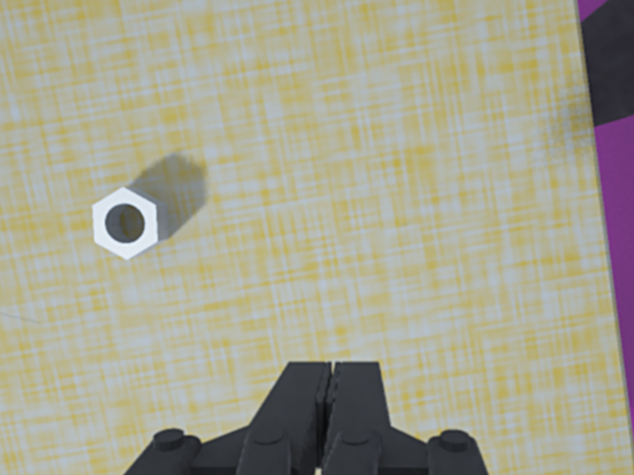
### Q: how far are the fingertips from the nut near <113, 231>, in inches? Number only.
3.8

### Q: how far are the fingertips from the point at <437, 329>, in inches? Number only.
2.6

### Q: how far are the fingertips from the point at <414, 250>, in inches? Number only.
2.7

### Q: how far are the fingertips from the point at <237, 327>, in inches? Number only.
2.7

